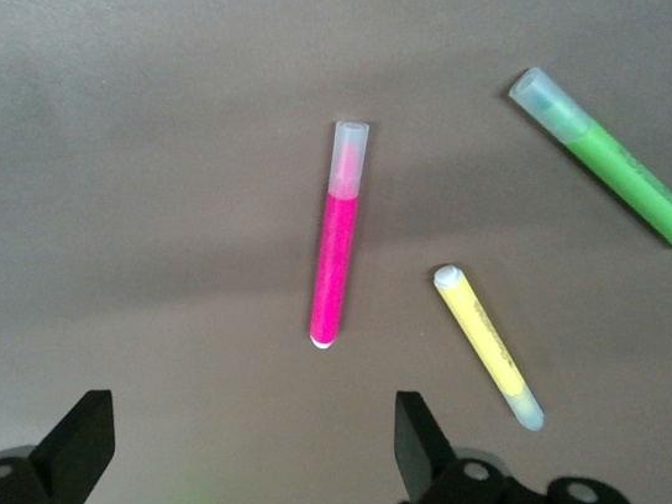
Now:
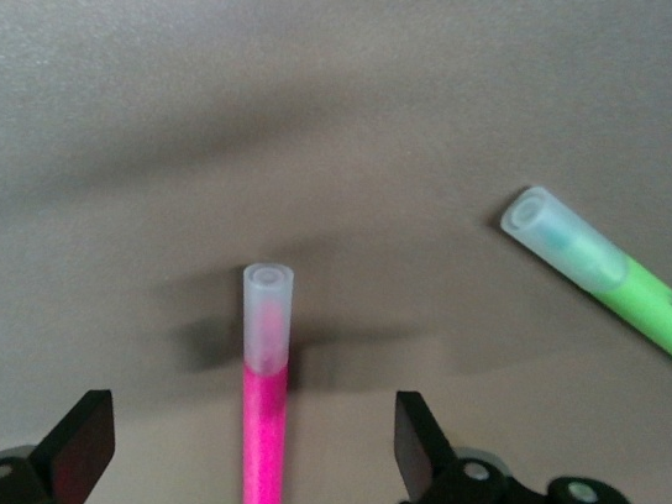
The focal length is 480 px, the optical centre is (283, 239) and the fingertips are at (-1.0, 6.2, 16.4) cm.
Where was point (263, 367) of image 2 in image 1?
[343, 192]
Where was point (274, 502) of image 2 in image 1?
[337, 312]
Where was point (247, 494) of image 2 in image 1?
[316, 307]
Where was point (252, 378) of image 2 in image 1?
[334, 200]
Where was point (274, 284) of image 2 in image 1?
[357, 129]
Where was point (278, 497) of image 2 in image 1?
[339, 313]
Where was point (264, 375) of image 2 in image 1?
[343, 198]
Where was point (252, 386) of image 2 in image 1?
[333, 205]
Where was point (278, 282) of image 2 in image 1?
[359, 128]
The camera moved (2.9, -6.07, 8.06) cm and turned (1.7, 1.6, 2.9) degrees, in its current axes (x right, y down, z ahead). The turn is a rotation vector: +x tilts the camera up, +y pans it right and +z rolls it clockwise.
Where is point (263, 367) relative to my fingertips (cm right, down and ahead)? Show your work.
Match in image 1: (343, 192)
Lens distortion: small
Without the rotation = (343, 192) rotated by (-1.7, -1.6, -2.9) degrees = (327, 204)
Disparity in y = 204 − 367 = -163 px
Pixels from centre = 204 − 239 = -35 px
Depth = (focal length × move down − pixels from centre × move ahead) ÷ disparity = (480 × (-6.07) − (-35) × 8.06) ÷ (-163) = (-2913.6 − (-282.1)) ÷ (-163) = -2631.5 ÷ (-163) = 16.1 cm
Right of the camera = (x − centre x) × depth ÷ focal length = (263 − 283) × 16.1 ÷ 480 = -0.7 cm
Down from the camera = (y − centre y) × depth ÷ focal length = (367 − 239) × 16.1 ÷ 480 = 4.3 cm
From the fingertips = (right, down, depth) − fingertips = (-0.7, 4.3, 16.1) − (-1.0, 6.2, 16.4) = (0.3, -1.9, -0.3) cm
Between the fingers? no
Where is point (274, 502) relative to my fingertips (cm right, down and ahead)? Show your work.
Match in image 1: (337, 312)
Lens distortion: small
Without the rotation = (337, 312) rotated by (-1.7, -1.6, -2.9) degrees = (328, 324)
Disparity in y = 324 − 502 = -178 px
Pixels from centre = 324 − 239 = 85 px
Depth = (focal length × move down − pixels from centre × move ahead) ÷ disparity = (480 × (-6.07) − 85 × 8.06) ÷ (-178) = (-2913.6 − 685.1) ÷ (-178) = -3598.7 ÷ (-178) = 20.2 cm
Right of the camera = (x − centre x) × depth ÷ focal length = (274 − 283) × 20.2 ÷ 480 = -0.4 cm
Down from the camera = (y − centre y) × depth ÷ focal length = (502 − 239) × 20.2 ÷ 480 = 11.1 cm
From the fingertips = (right, down, depth) − fingertips = (-0.4, 11.1, 20.2) − (-1.0, 6.2, 16.4) = (0.6, 4.9, 3.8) cm
Between the fingers? no
